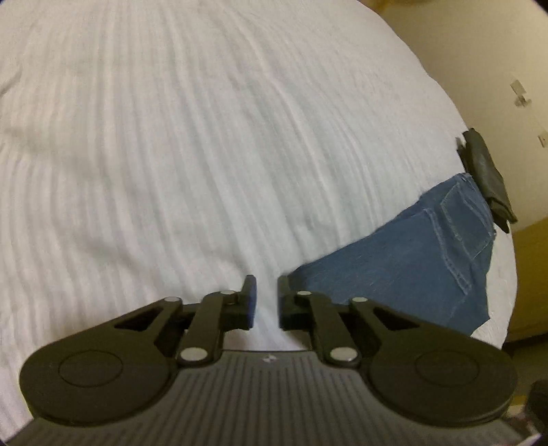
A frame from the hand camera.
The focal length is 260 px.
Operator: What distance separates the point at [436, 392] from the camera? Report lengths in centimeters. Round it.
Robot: 4 cm.
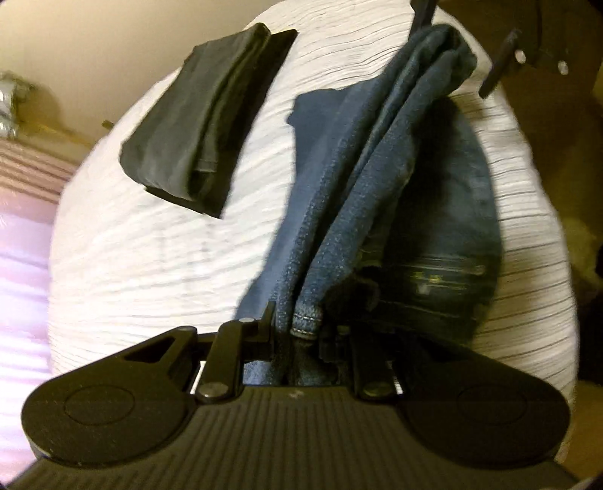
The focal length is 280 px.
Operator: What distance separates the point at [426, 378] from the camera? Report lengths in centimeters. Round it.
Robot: 6 cm.
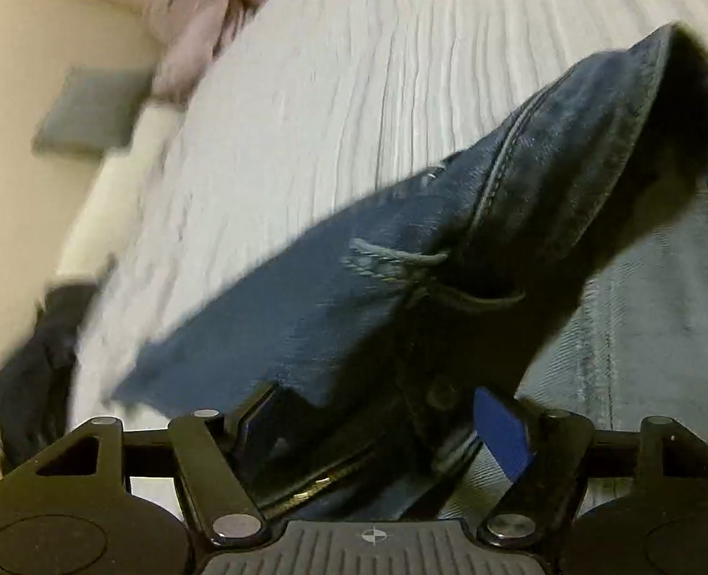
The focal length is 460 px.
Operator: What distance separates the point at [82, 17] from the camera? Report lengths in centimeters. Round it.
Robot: 133 cm.
